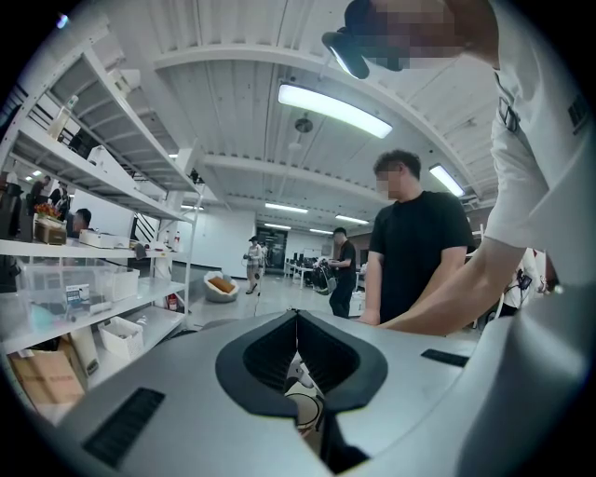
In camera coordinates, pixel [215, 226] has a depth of 15.4 feet.
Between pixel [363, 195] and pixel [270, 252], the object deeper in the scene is pixel [270, 252].
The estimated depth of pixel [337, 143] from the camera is 6.2 feet.
